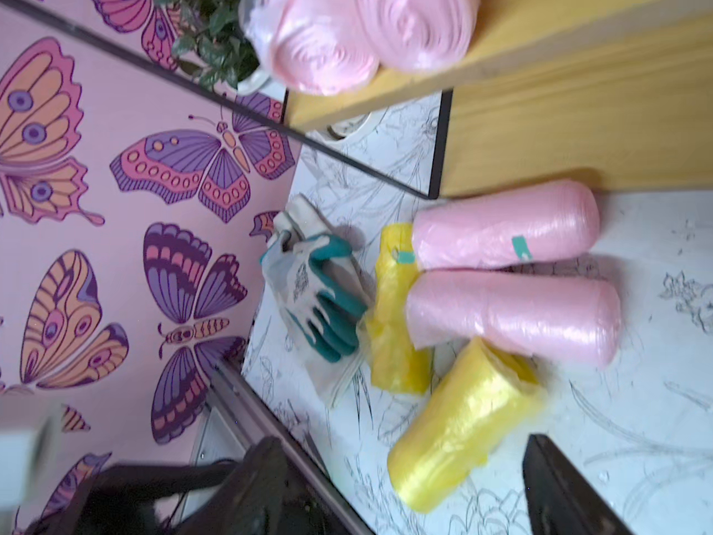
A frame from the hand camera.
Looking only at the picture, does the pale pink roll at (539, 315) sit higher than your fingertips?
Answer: Yes.
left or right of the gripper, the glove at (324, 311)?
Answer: left
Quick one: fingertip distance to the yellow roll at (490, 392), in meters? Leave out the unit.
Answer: 0.170
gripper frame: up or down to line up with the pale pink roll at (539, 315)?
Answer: down
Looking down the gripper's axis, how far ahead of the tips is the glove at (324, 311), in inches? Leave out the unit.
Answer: 10.5
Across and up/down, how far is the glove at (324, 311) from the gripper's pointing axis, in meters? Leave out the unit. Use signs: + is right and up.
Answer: (-0.086, -0.149)
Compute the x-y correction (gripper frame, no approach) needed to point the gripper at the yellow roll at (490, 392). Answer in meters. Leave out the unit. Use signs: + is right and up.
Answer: (0.058, -0.105)
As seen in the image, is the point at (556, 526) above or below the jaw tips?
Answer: Below.
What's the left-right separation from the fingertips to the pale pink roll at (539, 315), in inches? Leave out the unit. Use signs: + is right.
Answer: 3.4
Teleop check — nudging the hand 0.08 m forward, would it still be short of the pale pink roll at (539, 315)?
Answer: Yes.
